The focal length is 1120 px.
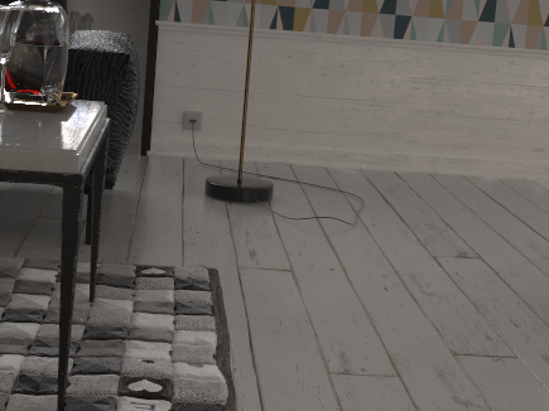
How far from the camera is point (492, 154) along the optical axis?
5086mm

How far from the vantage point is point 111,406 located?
2.11 metres

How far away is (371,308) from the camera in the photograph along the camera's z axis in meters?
2.95

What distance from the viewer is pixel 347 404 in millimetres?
2291

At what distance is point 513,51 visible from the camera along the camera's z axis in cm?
496

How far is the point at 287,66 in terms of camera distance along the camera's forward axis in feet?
16.2

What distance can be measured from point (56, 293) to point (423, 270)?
3.74 feet

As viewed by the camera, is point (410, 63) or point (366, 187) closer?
point (366, 187)

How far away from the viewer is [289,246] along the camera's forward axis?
11.6 ft

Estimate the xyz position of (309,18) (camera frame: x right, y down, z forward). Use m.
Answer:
(0.16, -0.83, 4.89)

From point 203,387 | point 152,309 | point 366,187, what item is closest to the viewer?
point 203,387

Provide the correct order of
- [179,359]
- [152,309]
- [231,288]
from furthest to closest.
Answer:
[231,288]
[152,309]
[179,359]

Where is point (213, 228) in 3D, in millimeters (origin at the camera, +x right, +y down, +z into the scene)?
(-198, 75, 3666)

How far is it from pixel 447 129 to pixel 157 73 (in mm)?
1330

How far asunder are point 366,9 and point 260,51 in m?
0.51

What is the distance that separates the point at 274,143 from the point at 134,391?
2886 mm

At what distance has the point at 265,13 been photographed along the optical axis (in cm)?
487

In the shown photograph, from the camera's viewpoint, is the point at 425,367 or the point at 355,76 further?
the point at 355,76

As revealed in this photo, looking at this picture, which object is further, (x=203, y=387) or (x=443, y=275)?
(x=443, y=275)

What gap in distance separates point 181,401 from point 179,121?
288 cm

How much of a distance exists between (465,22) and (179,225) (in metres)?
1.93

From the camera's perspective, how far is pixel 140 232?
11.6ft

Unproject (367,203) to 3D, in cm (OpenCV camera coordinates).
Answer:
(36, -1, 429)
